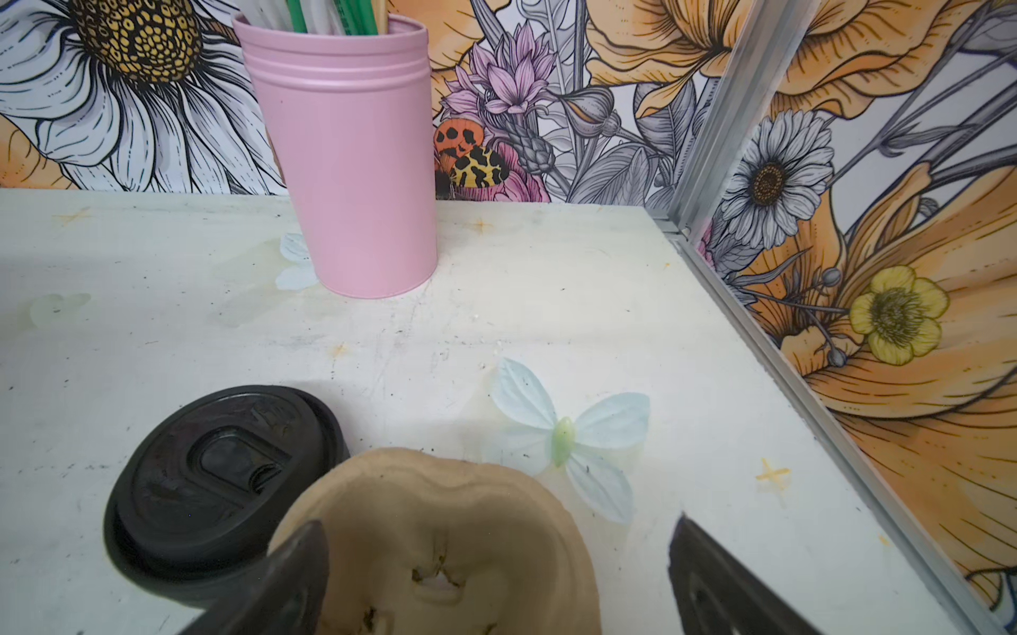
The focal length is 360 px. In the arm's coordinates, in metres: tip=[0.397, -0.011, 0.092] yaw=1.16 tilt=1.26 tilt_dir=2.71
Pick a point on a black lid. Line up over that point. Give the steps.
Black lid: at (210, 483)
Where the gripper would land: (485, 596)
Error right in the image ≈ -0.113 m
Error up in the image ≈ 0.032 m
Image right, in the arm's axes = (cos(yaw), sin(yaw)) = (cos(1.16), sin(1.16)) = (0.399, 0.917)
Image up, in the arm's axes = (-sin(yaw), cos(yaw)) = (-0.917, 0.399)
Move = error right × image right + error up × image up = -0.113 × (0.399, 0.917) + 0.032 × (-0.917, 0.399) = (-0.074, -0.091) m
New position = tip + move = (0.397, -0.011) + (-0.074, -0.091) = (0.323, -0.102) m
Distance to move = √((-0.074)² + (-0.091)²) = 0.117 m
Lined up already (within 0.02 m)? 0.117 ≥ 0.02, so no
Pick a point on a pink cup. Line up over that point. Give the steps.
Pink cup: at (344, 91)
Where the gripper would land: (485, 596)
Error right in the image ≈ -0.085 m
Error up in the image ≈ 0.192 m
Image right, in the arm's axes = (cos(yaw), sin(yaw)) = (cos(1.16), sin(1.16)) = (0.399, 0.917)
Image up, in the arm's axes = (-sin(yaw), cos(yaw)) = (-0.917, 0.399)
Move = error right × image right + error up × image up = -0.085 × (0.399, 0.917) + 0.192 × (-0.917, 0.399) = (-0.210, -0.001) m
New position = tip + move = (0.397, -0.011) + (-0.210, -0.001) = (0.187, -0.012) m
Distance to move = √((-0.210)² + (-0.001)²) = 0.210 m
Lined up already (within 0.02 m)? 0.210 ≥ 0.02, so no
